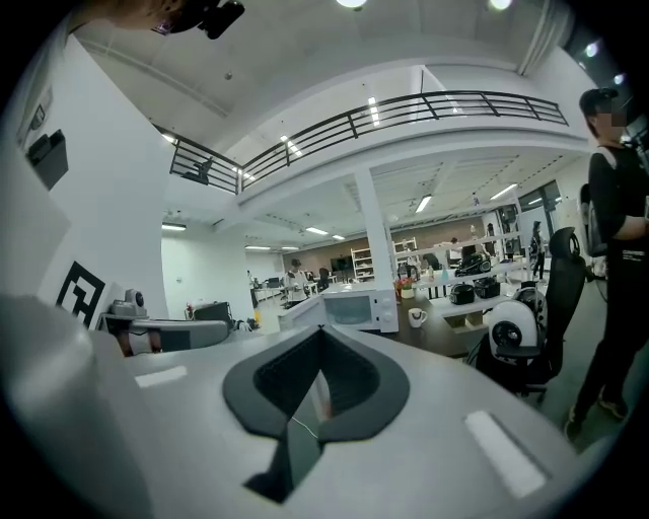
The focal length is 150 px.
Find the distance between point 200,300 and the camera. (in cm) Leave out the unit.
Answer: 250.4
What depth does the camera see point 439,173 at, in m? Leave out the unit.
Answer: 2.233
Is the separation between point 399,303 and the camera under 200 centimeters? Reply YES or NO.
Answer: YES
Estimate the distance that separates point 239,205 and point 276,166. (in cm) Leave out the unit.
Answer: 102.7
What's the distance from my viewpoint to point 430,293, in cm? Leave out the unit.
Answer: 352.1
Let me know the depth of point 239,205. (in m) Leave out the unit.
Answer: 2.682
